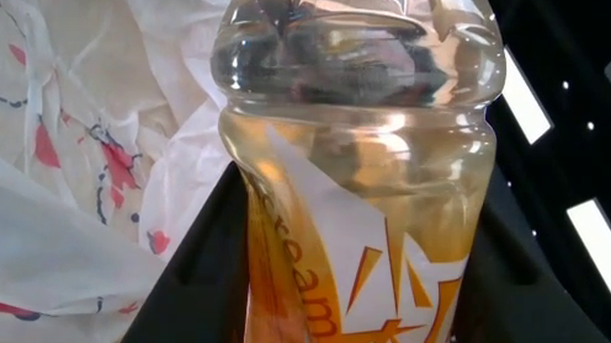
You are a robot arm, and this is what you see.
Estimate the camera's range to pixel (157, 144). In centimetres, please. About 32.8 cm.
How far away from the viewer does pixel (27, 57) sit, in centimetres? About 23.6 cm.
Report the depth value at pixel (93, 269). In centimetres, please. About 16.9 cm.
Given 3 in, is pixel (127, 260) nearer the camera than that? No.
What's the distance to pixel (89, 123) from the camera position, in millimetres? About 275 mm.
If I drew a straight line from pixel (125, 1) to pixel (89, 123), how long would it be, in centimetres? About 11.0 cm.
